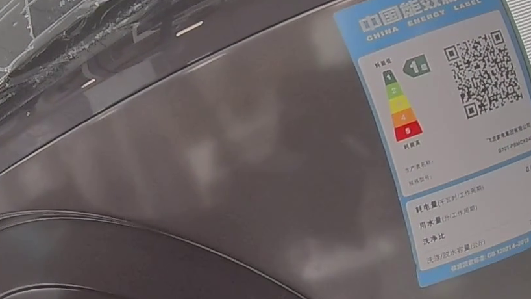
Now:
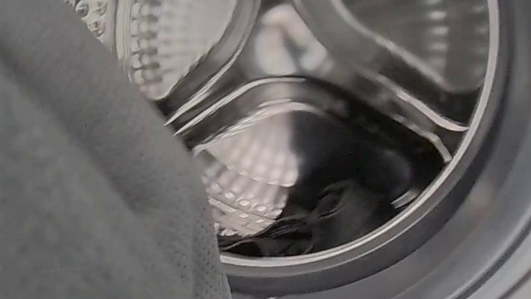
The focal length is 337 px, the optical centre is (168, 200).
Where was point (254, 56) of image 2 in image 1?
out of view
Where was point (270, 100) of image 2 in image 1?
out of view
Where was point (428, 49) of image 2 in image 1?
out of view
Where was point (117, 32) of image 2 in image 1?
hidden
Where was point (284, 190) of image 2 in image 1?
out of view
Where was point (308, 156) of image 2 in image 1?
out of view
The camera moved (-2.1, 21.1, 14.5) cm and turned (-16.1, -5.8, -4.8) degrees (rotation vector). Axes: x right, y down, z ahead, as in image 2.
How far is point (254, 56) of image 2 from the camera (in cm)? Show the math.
Same point in image 1: out of view, so can't triangulate
Estimated depth ≈ 36.9 cm
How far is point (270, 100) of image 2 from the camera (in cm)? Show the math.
Same point in image 1: out of view, so can't triangulate
Estimated depth ≈ 38.8 cm
